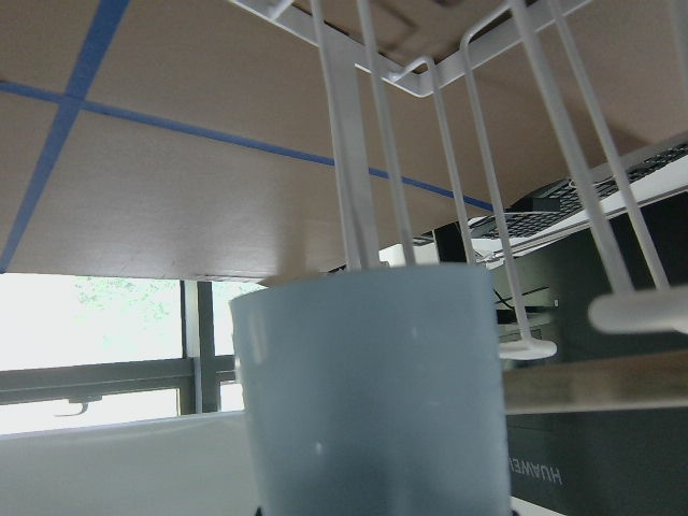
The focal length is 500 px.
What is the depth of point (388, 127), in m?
0.153
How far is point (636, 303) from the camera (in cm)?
7.6
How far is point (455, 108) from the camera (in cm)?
31.6
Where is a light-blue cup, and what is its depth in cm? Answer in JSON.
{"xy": [371, 371], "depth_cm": 9.1}
